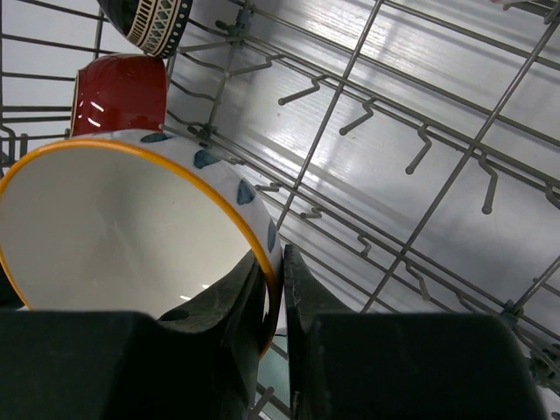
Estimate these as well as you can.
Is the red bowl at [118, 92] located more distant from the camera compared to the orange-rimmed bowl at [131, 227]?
yes

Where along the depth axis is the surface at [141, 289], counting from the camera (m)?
I'd say 0.173m.

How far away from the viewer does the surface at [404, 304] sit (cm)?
The depth is 32.6cm.

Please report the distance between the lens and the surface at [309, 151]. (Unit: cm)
Around 32.7cm.

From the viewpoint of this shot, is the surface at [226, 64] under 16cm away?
no

